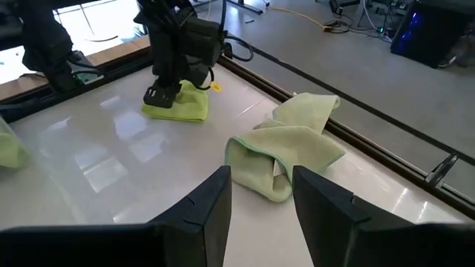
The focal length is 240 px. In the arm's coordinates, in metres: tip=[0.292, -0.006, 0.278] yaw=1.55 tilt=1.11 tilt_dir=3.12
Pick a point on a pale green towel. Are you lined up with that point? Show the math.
Pale green towel: at (287, 141)
Going straight down, the gripper lands: below the picture
Error right in the picture ≈ 0.072 m
Error up in the picture ≈ 0.236 m
Picture right, in the arm's axes = (cos(yaw), sin(yaw)) = (cos(1.55), sin(1.55)) = (0.021, 1.000)
Picture up, in the arm's axes = (-sin(yaw), cos(yaw)) = (-1.000, 0.021)
Move = error right × picture right + error up × picture up = 0.072 × (0.021, 1.000) + 0.236 × (-1.000, 0.021) = (-0.234, 0.077) m
New position = tip + move = (0.292, -0.006) + (-0.234, 0.077) = (0.058, 0.071) m
Distance to move = √((-0.234)² + 0.077²) = 0.246 m
Lined up (within 0.02 m)? 0.246 ≥ 0.02, so no
